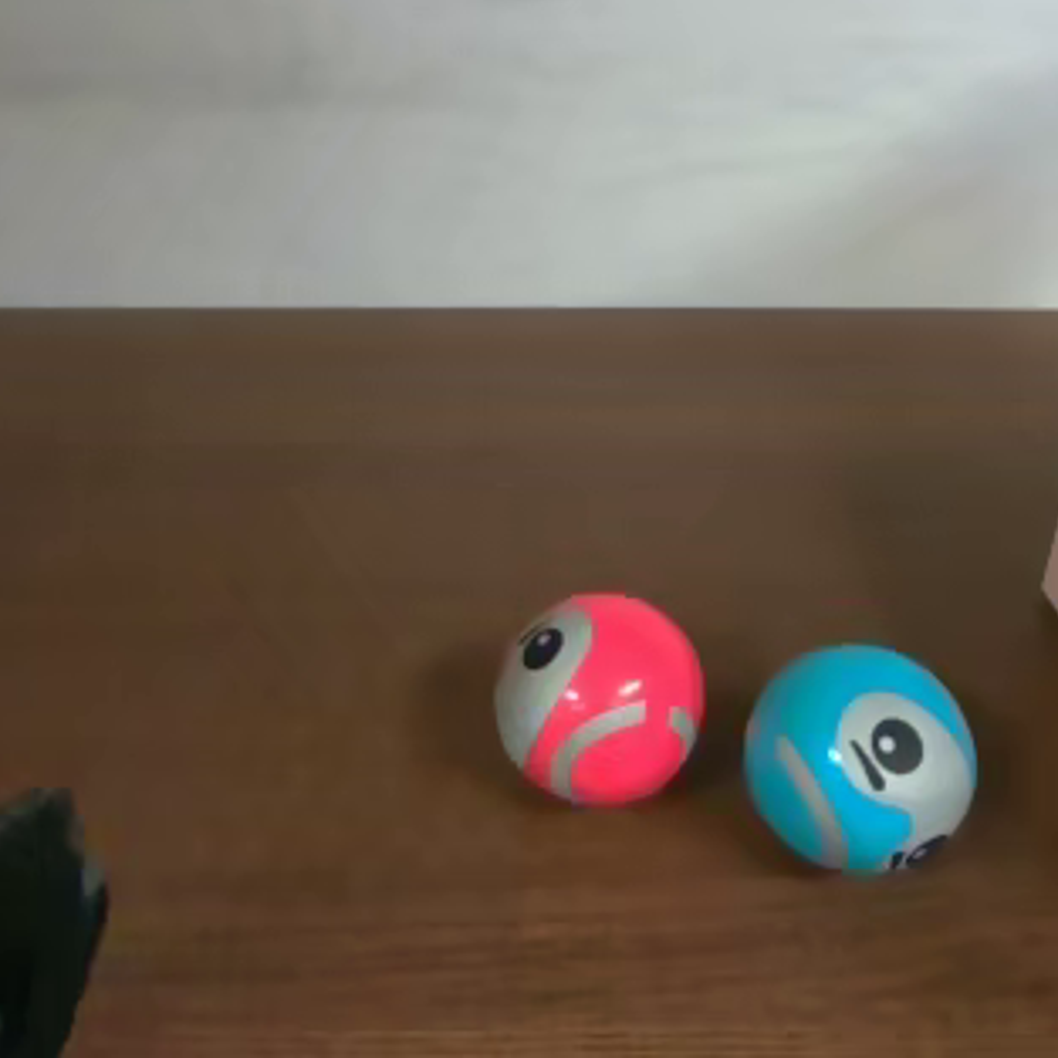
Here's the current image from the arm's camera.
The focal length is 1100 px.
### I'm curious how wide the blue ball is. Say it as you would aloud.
fifty-six millimetres

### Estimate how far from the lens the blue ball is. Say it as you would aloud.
two hundred sixty-seven millimetres

